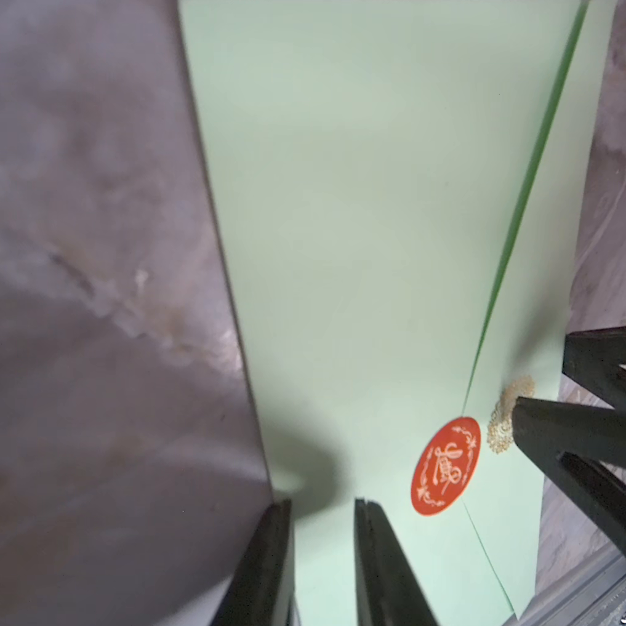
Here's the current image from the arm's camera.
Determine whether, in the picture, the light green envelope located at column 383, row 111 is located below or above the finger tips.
The light green envelope located at column 383, row 111 appears above the finger tips in the picture.
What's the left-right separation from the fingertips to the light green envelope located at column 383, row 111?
1.1 cm right to line up with the light green envelope located at column 383, row 111.
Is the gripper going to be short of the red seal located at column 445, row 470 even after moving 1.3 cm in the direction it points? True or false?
true
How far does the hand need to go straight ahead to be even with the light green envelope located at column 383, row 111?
The light green envelope located at column 383, row 111 is 2.3 cm ahead.
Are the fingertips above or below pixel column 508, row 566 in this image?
The fingertips appear above pixel column 508, row 566 in the image.
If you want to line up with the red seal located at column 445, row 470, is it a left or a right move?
Going by the photo, right.
